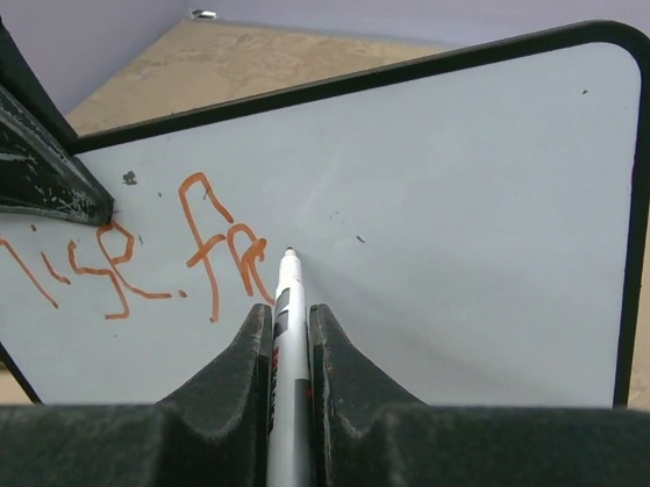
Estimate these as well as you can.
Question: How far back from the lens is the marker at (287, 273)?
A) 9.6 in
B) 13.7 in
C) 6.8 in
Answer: C)

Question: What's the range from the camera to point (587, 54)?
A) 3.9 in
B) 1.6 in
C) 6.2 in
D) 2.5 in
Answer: C)

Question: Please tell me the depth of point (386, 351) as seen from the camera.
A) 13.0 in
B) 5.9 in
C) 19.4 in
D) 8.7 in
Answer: D)

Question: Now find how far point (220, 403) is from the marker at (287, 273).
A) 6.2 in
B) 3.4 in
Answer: B)

